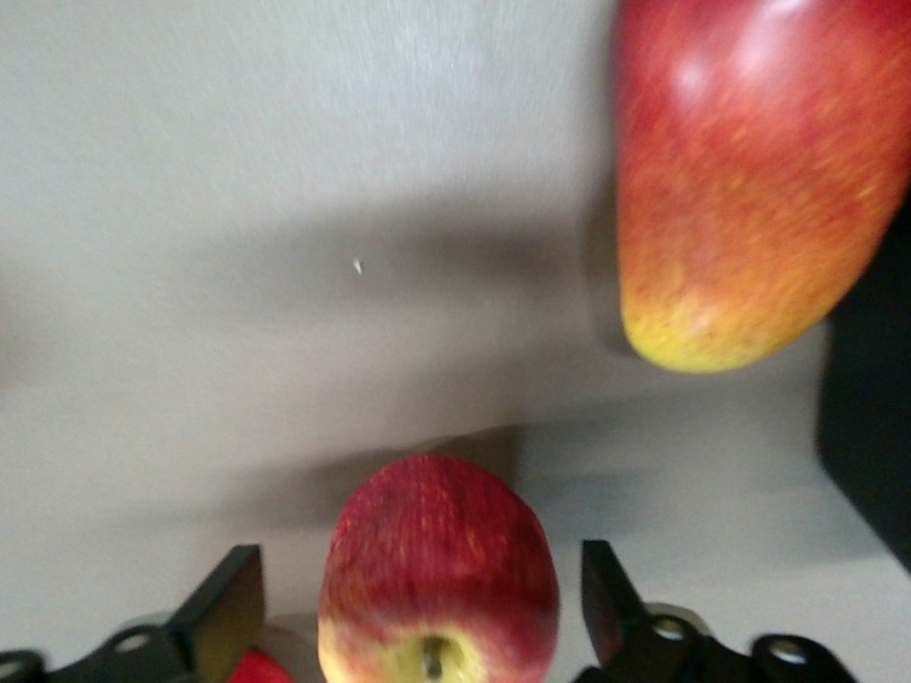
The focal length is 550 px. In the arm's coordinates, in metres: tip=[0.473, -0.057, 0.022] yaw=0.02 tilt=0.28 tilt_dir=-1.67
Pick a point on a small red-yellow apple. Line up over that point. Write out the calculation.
Small red-yellow apple: pixel (439, 569)
Where the gripper would land: (425, 556)
Offset right in the picture ≈ 0.006 m
Offset up in the picture ≈ 0.018 m, after correcting for the viewing angle (in raw pixels, the point is below the landing spot)
Picture right, in the arm's axes = (cos(yaw), sin(yaw)) = (cos(0.02), sin(0.02)) = (1.000, 0.020)
Picture up, in the arm's axes = (-sin(yaw), cos(yaw)) = (-0.020, 1.000)
Move = offset right × picture right + offset up × picture up = 0.006 × (1.000, 0.020) + 0.018 × (-0.020, 1.000) = (0.006, 0.018) m
Goal = tip + move = (0.473, -0.057) + (0.006, 0.018) = (0.479, -0.039) m
Length of the move = √(0.006² + 0.018²) = 0.019 m
Lined up already (within 0.02 m)? 0.019 < 0.02, so yes
